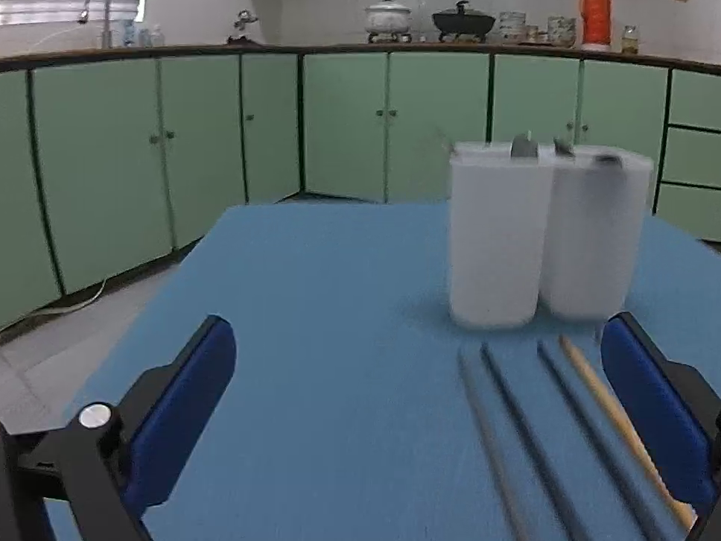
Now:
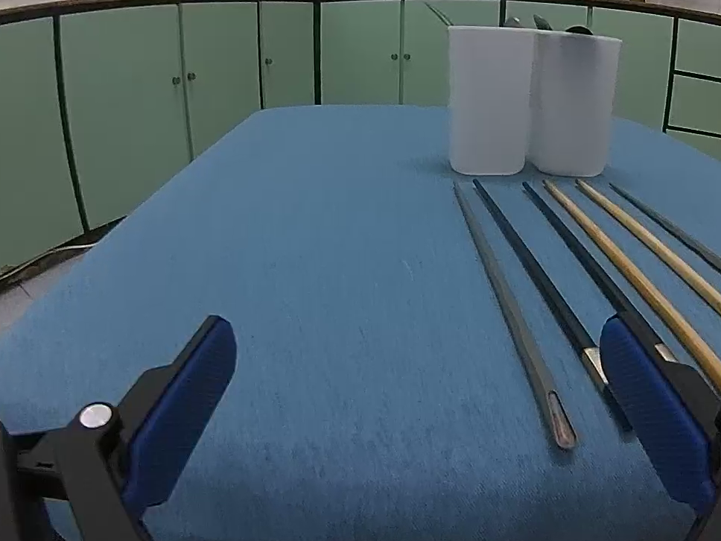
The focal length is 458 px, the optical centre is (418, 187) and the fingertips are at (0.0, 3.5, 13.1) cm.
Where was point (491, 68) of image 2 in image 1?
[501, 209]
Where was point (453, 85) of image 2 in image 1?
[454, 220]
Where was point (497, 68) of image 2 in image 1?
[508, 209]
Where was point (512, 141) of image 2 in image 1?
[523, 289]
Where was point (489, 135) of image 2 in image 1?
[497, 283]
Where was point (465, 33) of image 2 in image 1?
[472, 169]
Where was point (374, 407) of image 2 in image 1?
out of view
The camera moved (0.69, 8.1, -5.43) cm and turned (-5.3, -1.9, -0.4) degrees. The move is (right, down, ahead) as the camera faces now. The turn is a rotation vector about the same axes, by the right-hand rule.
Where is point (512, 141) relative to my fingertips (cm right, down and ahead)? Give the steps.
Same point in image 1: (523, 289)
Lens distortion: small
Corrected for the turn = (523, 289) rotated by (5.3, 1.9, 0.4) degrees = (537, 247)
Parallax in y = 247 - 141 = 106 px
Pixels from centre = 247 - 187 = 60 px
Depth = (focal length · move down - pixels from centre · move ahead) / parallax = (458 · 8.1 - 60 · (-5.43)) / 106 = (3709.8 - (-325.8)) / 106 = 4035.6 / 106 = 38.1 cm
Right of the camera = (x - centre x) · depth / focal length = (512 - 418) · 38.1 / 458 = 7.8 cm
Down from the camera = (y - centre y) · depth / focal length = (141 - 187) · 38.1 / 458 = -3.8 cm
Offset = (right, down, depth) - fingertips = (7.8, -3.8, 38.1) - (0.0, 3.5, 13.1) = (7.8, -7.3, 25.0) cm
Would closing now pinch that exact spot? no
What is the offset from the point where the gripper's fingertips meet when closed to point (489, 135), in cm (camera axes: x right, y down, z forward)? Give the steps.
Same point in image 1: (497, 283)
Lens distortion: small
Corrected for the turn = (497, 283) rotated by (5.3, 1.9, 0.4) degrees = (511, 241)
Parallax in y = 241 - 135 = 106 px
Pixels from centre = 241 - 187 = 54 px
Depth = (focal length · move down - pixels from centre · move ahead) / parallax = (458 · 8.1 - 54 · (-5.43)) / 106 = (3709.8 - (-293.22)) / 106 = 4003.02 / 106 = 37.8 cm
Right of the camera = (x - centre x) · depth / focal length = (489 - 418) · 37.8 / 458 = 5.9 cm
Down from the camera = (y - centre y) · depth / focal length = (135 - 187) · 37.8 / 458 = -4.3 cm
Offset = (right, down, depth) - fingertips = (5.9, -4.3, 37.8) - (0.0, 3.5, 13.1) = (5.9, -7.8, 24.7) cm
Would closing now pinch that exact spot? no
